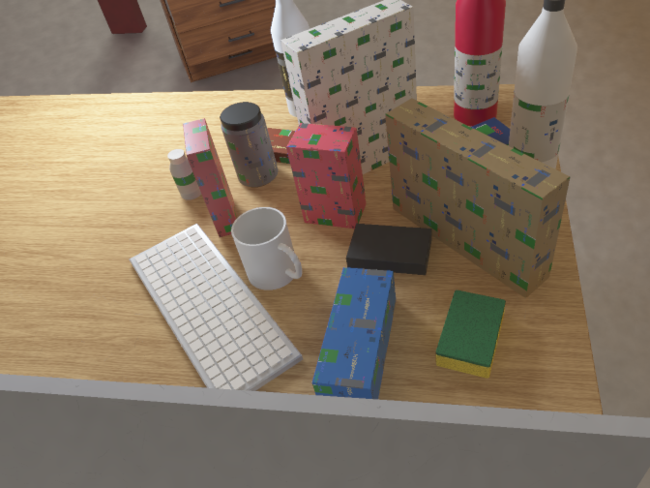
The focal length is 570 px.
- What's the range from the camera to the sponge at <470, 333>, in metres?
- approx. 0.767m
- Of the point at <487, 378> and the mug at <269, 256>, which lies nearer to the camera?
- the point at <487, 378>
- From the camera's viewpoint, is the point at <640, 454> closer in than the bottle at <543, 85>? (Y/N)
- Y
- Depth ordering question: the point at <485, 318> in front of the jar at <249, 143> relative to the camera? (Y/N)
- Y
